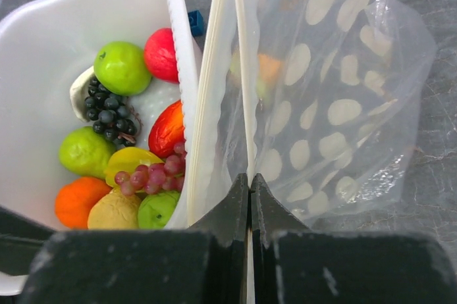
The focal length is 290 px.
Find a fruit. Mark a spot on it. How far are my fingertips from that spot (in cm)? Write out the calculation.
Where the fingertips would meet: at (250, 179), depth ≈ 15.0 cm
Fruit: at (122, 73), depth ≈ 39.9 cm
Forward = object depth - fingertip depth = 39.9 - 15.0 = 24.9 cm
Right of the fingertips ≈ -18.3 cm
Down from the fingertips ≈ -12.1 cm
Straight-line distance = sqrt(forward^2 + right^2 + down^2) = sqrt(24.9^2 + (-18.3)^2 + (-12.1)^2) = 33.2 cm
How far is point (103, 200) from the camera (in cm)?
35.0
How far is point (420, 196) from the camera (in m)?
0.32
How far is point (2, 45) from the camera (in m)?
0.36
